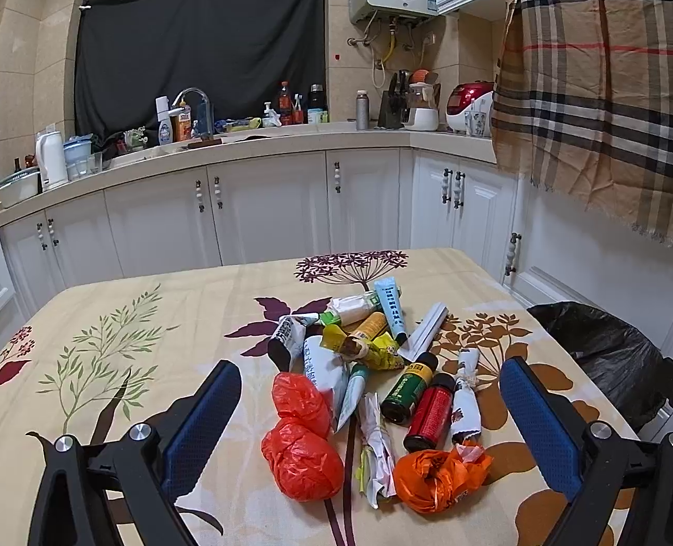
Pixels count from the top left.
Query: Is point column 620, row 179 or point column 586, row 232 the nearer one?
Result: Point column 620, row 179
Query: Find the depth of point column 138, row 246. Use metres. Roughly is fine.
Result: 1.07 metres
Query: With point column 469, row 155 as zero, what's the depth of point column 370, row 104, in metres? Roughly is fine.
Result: 0.73 metres
